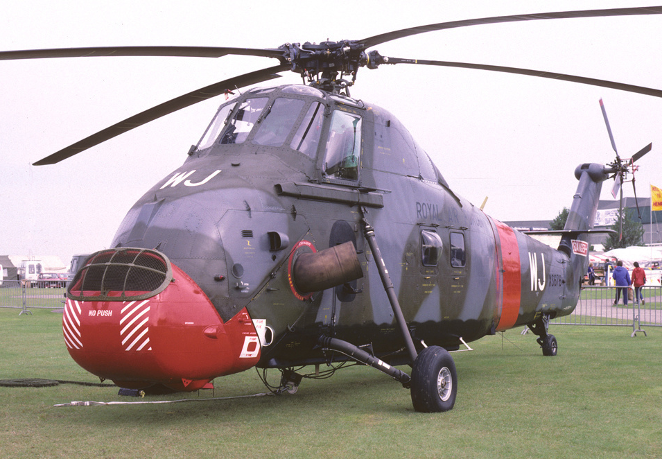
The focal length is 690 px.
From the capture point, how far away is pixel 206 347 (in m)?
7.21

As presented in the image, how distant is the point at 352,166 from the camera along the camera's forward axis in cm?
941

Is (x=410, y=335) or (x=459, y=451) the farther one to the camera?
(x=410, y=335)

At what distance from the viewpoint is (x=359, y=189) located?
9319mm

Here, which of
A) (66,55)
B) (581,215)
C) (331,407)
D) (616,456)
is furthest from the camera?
(581,215)

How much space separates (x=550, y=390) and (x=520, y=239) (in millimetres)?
3947

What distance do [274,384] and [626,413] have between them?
18.2 ft

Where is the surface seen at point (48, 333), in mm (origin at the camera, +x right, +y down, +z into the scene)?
(-8253, 3024, 20272)

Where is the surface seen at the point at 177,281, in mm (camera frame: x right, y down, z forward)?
(-1565, 527, 7089)

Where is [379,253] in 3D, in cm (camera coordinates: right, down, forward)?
(63, 31, 893)

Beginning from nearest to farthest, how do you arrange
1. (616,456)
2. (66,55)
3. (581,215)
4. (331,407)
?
1. (616,456)
2. (66,55)
3. (331,407)
4. (581,215)

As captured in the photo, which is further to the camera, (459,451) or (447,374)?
(447,374)

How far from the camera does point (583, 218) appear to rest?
16.6 metres

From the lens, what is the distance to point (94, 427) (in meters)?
7.82

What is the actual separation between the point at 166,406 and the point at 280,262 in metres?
2.86

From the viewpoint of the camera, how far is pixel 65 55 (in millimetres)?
7771

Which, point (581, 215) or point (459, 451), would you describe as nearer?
point (459, 451)

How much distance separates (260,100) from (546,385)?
631 centimetres

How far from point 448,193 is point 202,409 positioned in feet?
17.3

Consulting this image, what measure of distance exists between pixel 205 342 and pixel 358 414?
2.55m

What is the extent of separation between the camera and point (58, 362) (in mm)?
14182

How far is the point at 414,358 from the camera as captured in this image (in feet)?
29.0

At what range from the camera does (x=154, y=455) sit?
648 centimetres
